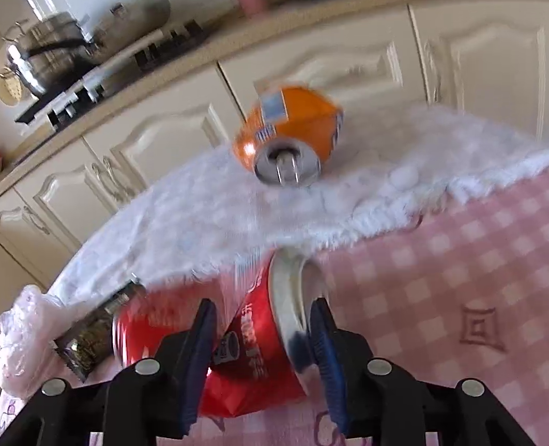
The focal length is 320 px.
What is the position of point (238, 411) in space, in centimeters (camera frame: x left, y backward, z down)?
(1.3, -10.8, 7.3)

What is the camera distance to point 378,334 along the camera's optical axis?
153 mm

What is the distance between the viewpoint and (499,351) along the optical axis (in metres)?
0.12

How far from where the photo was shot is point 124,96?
2.077ft

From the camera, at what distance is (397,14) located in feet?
1.64

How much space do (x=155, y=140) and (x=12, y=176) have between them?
1.887 ft

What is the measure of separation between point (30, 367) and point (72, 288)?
0.364 feet

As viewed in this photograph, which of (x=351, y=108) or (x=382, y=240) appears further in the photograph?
(x=351, y=108)

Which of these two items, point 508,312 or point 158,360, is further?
point 508,312

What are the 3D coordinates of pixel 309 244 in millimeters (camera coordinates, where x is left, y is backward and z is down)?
(-23, -213, 14)

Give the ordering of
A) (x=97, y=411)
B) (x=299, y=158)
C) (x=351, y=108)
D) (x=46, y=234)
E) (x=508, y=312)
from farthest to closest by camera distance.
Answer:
1. (x=46, y=234)
2. (x=351, y=108)
3. (x=299, y=158)
4. (x=508, y=312)
5. (x=97, y=411)

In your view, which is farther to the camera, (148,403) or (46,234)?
(46,234)

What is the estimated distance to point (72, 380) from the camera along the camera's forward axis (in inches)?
7.74

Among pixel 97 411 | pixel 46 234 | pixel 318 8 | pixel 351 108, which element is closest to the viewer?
pixel 97 411

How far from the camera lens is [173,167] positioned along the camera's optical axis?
0.78 meters

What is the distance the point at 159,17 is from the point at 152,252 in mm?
807

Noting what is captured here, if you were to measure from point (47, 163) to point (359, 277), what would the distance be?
37.03 inches

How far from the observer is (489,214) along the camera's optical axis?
17.2 centimetres

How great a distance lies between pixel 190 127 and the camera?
0.70m

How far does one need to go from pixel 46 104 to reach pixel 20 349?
3.189 ft

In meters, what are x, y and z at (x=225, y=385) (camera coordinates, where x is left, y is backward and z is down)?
(0.018, -0.108, 0.061)

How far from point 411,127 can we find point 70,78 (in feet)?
3.50

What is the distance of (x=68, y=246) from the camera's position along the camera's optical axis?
1.01 metres
